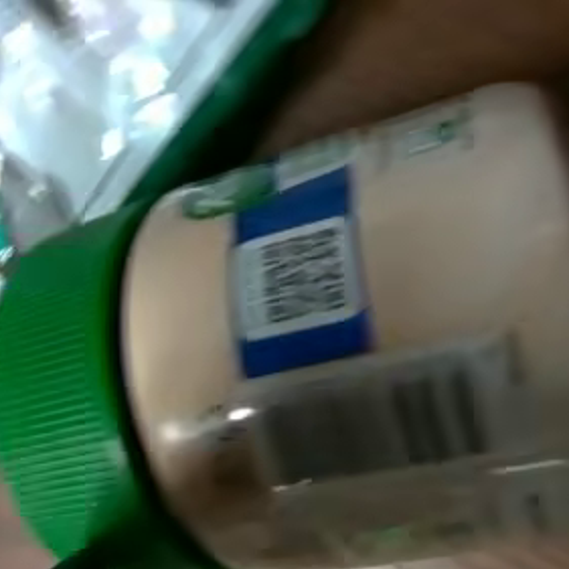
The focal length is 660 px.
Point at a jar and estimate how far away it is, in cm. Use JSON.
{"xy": [314, 381], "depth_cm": 7.6}
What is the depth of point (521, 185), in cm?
7.3
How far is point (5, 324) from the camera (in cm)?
9.2
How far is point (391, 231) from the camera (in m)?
0.08
